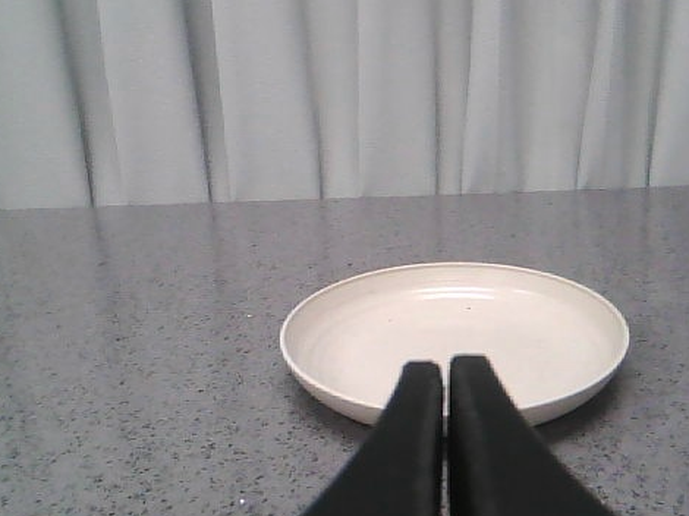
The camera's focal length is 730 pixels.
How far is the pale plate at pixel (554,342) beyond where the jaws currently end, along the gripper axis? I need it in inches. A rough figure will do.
roughly 11 in
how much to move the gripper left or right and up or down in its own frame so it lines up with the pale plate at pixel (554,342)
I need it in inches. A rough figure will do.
3 in right / 6 in down
